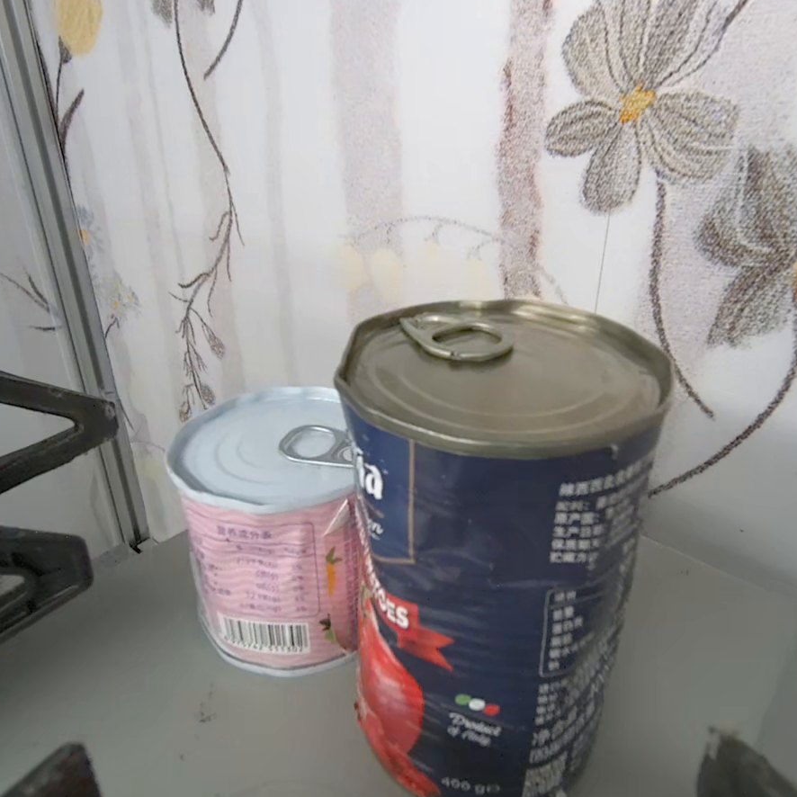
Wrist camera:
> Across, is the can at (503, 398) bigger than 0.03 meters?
yes
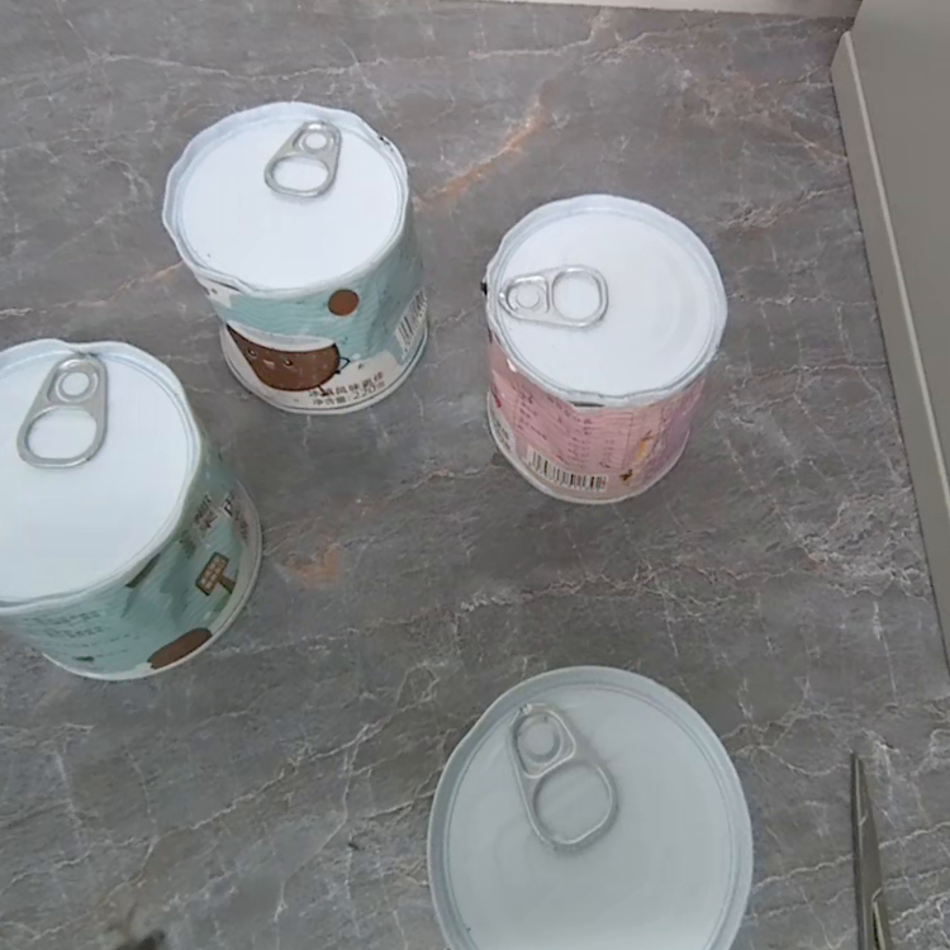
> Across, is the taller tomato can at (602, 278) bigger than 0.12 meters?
no
